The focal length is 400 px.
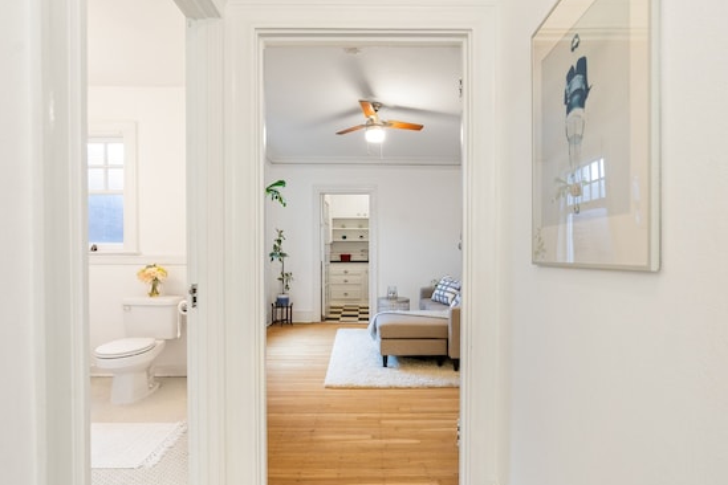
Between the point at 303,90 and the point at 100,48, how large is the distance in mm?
1522

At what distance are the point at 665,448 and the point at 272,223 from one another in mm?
5888

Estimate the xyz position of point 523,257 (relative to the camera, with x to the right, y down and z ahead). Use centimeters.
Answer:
(59, 6, 147)

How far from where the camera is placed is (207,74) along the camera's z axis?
1624 mm

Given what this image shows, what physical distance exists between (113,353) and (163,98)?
2.07m

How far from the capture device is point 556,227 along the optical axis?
118cm

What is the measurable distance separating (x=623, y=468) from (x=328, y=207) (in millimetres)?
6890

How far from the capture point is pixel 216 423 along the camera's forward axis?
1576mm

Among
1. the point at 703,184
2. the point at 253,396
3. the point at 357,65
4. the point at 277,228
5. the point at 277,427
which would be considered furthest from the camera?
the point at 277,228

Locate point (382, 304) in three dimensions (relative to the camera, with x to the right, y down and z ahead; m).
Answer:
(0.27, 0.90, 5.71)

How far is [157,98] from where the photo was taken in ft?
11.1

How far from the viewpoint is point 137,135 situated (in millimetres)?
3371

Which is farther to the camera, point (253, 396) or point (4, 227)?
point (253, 396)

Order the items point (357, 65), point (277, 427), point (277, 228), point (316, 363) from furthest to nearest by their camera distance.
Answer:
point (277, 228) > point (316, 363) > point (357, 65) > point (277, 427)

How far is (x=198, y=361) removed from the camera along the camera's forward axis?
5.16 feet

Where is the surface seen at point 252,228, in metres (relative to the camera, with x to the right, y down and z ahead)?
(-0.47, -0.06, 1.67)

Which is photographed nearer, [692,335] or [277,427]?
[692,335]

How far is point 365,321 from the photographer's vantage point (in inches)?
254

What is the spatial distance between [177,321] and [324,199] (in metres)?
3.64

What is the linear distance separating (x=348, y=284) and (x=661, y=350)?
7.74m

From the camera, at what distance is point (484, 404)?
5.45 ft

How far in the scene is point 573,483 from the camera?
1.06 m
